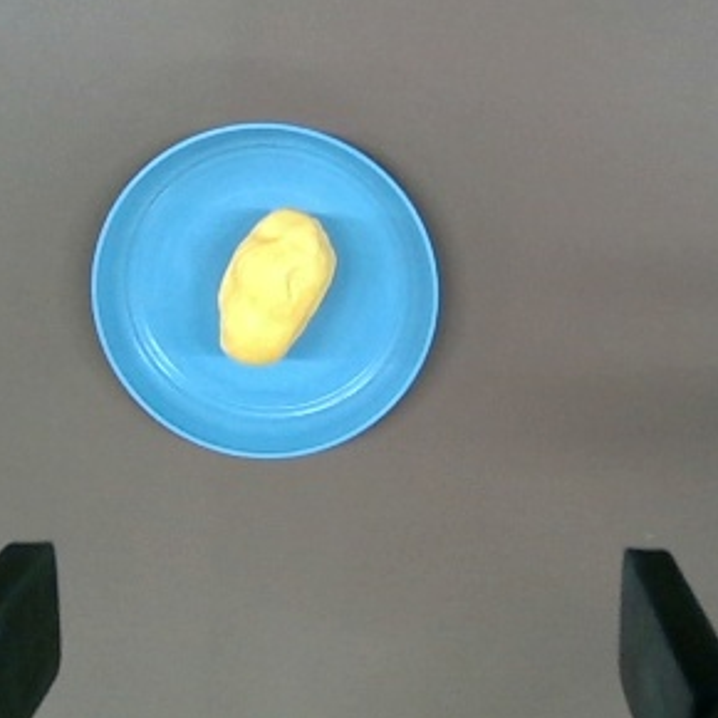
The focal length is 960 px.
Width of the potato please.
1) 2.1 inches
2) 1.5 inches
3) 3.0 inches
Answer: 1)
Compared to 13 inches, is the plate wider?
1) Yes
2) No
Answer: 2)
Give the true size of the potato along its longest axis.
1) 7.4 inches
2) 1.6 inches
3) 3.4 inches
Answer: 3)
